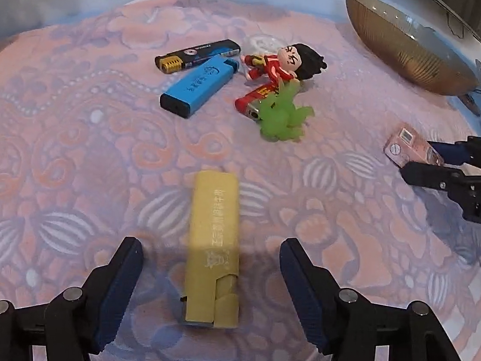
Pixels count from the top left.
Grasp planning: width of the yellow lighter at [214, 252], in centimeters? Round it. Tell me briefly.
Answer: The yellow lighter at [214, 252] has a width of 2 centimeters.
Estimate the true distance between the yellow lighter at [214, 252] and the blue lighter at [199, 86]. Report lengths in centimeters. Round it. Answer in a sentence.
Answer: Taking depth into account, the yellow lighter at [214, 252] and the blue lighter at [199, 86] are 12 centimeters apart.
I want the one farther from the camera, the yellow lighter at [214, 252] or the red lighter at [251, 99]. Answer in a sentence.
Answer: Of the yellow lighter at [214, 252] and the red lighter at [251, 99], the one farther from the camera is the red lighter.
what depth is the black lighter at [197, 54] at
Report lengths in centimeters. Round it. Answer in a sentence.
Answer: The estimated depth of the black lighter at [197, 54] from the camera is 21 centimeters.
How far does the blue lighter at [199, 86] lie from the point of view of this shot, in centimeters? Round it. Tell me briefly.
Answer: The depth of the blue lighter at [199, 86] is 18 centimeters.
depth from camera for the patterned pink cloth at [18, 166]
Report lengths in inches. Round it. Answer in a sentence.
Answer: From the viewpoint of this photo, the patterned pink cloth at [18, 166] is 5 inches away.
